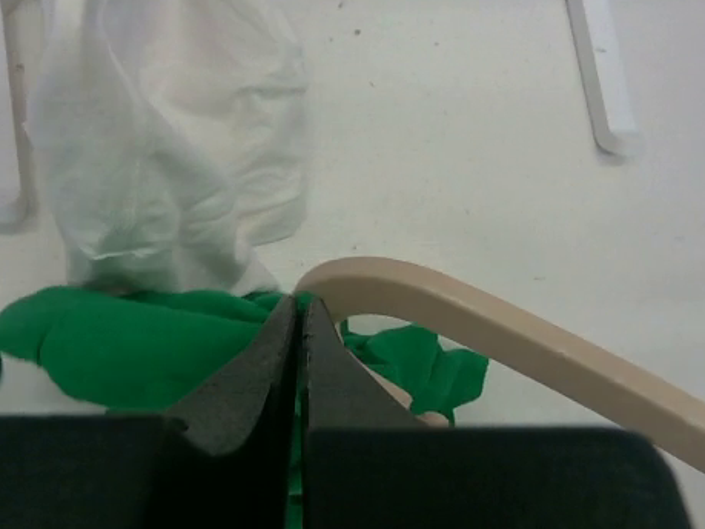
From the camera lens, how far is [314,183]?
18.31 inches

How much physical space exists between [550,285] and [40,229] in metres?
0.40

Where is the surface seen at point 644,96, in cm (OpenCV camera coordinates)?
(27.5, -15.9, 56.5)

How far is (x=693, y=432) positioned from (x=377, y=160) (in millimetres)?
374

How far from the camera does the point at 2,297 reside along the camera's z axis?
0.39 meters

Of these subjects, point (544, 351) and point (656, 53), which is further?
point (656, 53)

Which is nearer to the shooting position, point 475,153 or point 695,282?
point 475,153

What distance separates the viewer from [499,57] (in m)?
0.53

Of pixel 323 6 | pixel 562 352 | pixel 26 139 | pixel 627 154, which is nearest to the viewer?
pixel 562 352

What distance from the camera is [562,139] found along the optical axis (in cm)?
53.3

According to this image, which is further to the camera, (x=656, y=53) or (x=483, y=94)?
(x=656, y=53)

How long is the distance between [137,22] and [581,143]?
15.13 inches

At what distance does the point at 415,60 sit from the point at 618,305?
27.2 cm

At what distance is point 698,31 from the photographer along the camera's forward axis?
0.59 metres

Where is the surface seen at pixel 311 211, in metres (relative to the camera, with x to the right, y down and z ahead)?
(-0.032, -0.041, 0.461)

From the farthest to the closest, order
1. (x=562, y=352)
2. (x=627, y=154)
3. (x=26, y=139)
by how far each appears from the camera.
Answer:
(x=627, y=154) > (x=26, y=139) > (x=562, y=352)

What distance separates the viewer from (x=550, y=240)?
51.3 centimetres

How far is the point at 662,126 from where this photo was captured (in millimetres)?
564

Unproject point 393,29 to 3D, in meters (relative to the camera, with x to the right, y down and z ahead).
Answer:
(0.035, -0.200, 0.504)

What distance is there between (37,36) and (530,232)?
0.42 m

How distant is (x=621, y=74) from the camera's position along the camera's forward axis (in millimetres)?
536

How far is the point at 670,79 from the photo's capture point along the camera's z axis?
576 mm

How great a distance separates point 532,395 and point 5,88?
17.83 inches
